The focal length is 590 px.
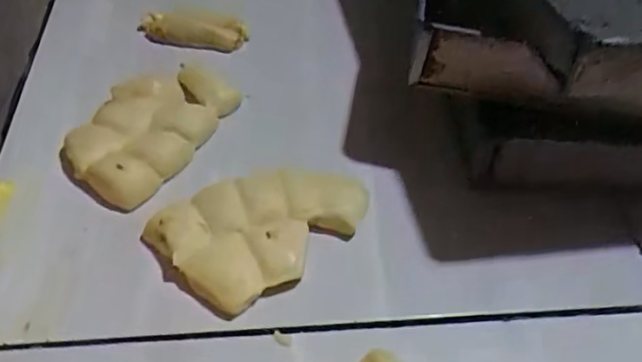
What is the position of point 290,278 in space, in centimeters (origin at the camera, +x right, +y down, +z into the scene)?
(-2.0, 6.6, 40.0)

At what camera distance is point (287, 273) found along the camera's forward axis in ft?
1.302

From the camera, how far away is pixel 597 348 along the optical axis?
15.66 inches

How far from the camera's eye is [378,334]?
394 millimetres

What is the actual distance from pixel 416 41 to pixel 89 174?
10.49 inches

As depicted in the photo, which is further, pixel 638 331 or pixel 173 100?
pixel 173 100

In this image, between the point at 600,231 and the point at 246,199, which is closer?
the point at 246,199

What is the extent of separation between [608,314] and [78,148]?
16.24 inches

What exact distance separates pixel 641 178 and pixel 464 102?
0.555 feet

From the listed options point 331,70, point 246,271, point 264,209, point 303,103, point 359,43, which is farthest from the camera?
point 303,103

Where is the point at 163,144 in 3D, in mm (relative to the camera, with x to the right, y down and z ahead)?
(-122, -28, 460)

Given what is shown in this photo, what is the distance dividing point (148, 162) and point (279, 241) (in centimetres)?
12.4

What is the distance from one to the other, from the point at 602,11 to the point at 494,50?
0.325ft

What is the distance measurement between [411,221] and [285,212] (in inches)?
4.01

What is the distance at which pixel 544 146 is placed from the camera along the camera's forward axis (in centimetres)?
48.9

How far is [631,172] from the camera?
1.651 feet

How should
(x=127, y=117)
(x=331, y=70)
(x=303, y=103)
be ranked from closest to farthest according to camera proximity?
(x=127, y=117)
(x=331, y=70)
(x=303, y=103)

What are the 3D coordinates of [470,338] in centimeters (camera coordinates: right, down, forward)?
(10.1, 10.6, 40.1)

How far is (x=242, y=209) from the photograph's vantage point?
0.430 metres

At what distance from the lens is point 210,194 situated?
0.438 metres

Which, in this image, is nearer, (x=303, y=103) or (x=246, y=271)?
(x=246, y=271)

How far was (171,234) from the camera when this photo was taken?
401 millimetres

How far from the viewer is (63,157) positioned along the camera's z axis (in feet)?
1.513
